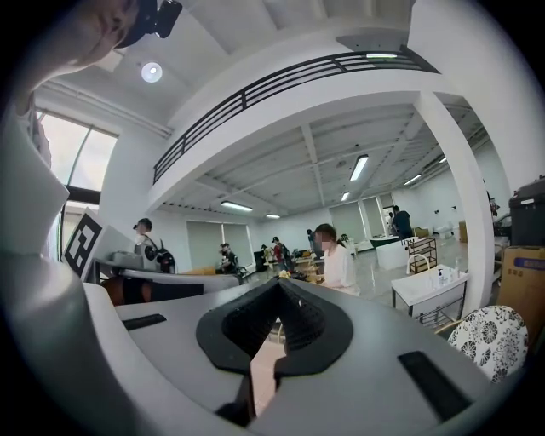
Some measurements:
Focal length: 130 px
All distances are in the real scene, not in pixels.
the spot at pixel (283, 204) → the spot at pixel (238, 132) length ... 3.7 m
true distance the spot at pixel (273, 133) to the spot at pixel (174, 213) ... 3.5 m
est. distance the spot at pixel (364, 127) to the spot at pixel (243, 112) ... 1.8 m
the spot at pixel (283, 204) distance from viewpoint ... 4.8 m
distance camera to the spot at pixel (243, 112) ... 1.3 m
